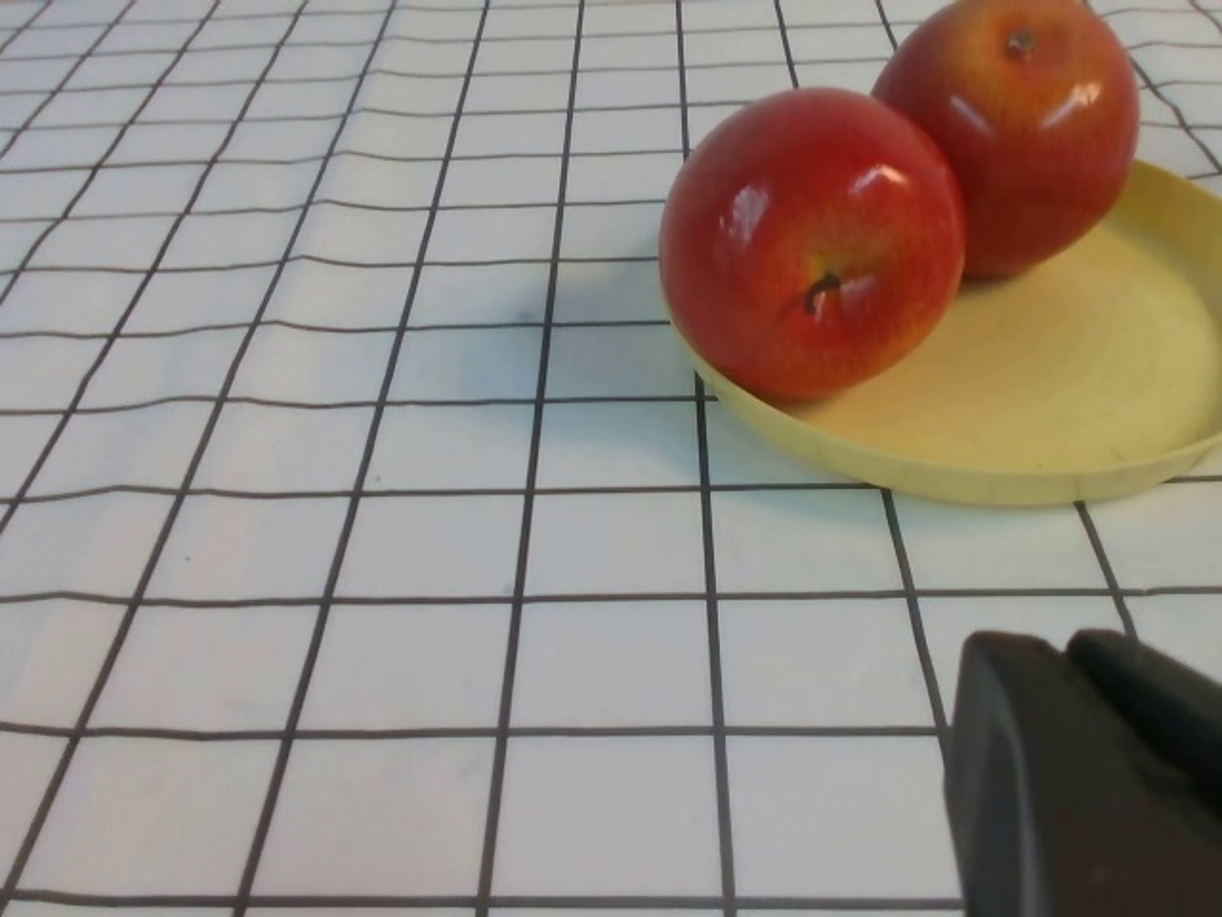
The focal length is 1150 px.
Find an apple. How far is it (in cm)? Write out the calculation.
Position in the image: (812, 230)
Opposite edges: (699, 353), (922, 131)
Size in pixels = sqrt((922 - 699)^2 + (353 - 131)^2) = 315 px
True size ≈ 8.1 cm
Distance = focal length * true size / size in pixels = 1150 * 8.1 / 315 = 29.6 cm
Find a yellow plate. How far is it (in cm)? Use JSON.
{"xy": [1066, 381], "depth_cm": 33.7}
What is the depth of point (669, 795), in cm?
24.5
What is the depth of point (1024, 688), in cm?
9.8
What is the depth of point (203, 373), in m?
0.369
